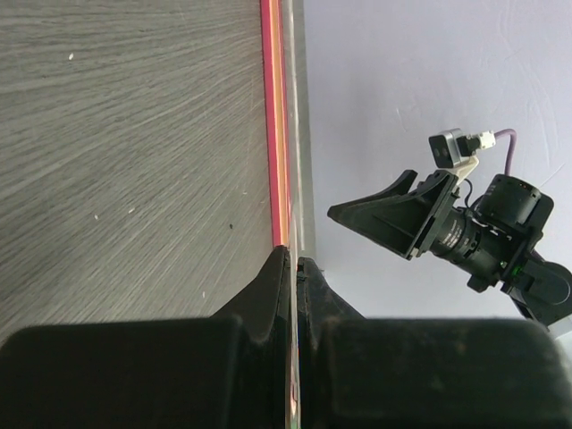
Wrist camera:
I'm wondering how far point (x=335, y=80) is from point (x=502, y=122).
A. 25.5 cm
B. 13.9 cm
A. 25.5 cm
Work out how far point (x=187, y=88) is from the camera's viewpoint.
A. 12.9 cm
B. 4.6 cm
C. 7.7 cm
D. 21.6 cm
D. 21.6 cm
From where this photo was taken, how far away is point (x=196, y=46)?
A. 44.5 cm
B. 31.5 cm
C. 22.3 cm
C. 22.3 cm
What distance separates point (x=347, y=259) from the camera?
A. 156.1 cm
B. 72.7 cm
B. 72.7 cm
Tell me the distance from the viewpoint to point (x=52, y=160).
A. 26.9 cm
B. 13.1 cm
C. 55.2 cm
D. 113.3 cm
B. 13.1 cm
